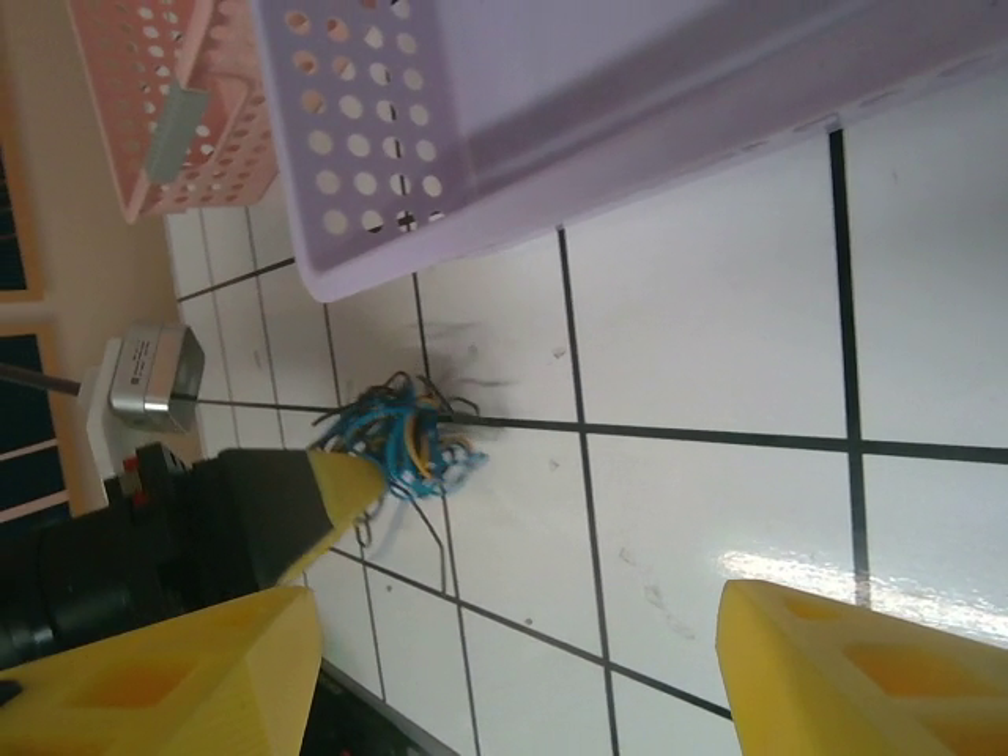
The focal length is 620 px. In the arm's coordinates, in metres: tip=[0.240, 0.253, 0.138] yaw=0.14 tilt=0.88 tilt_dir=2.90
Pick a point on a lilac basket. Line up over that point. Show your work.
Lilac basket: at (466, 125)
Spot straight below the gripper: (846, 450)
Gap right in the picture: about -0.152 m
Gap up in the picture: about 0.113 m
Picture right, in the arm's axes = (cos(yaw), sin(yaw)) = (cos(0.14), sin(0.14)) = (0.990, 0.140)
Picture up, in the arm's axes = (-sin(yaw), cos(yaw)) = (-0.140, 0.990)
Move = gap right * picture right + gap up * picture up = -0.152 * (0.990, 0.140) + 0.113 * (-0.140, 0.990) = (-0.166, 0.091) m
New position = tip + move = (0.240, 0.253) + (-0.166, 0.091) = (0.074, 0.344) m
Length of the move = sqrt((-0.166)^2 + 0.091^2) = 0.189 m
Lined up before the move (within 0.02 m)? 0.189 >= 0.02, so no
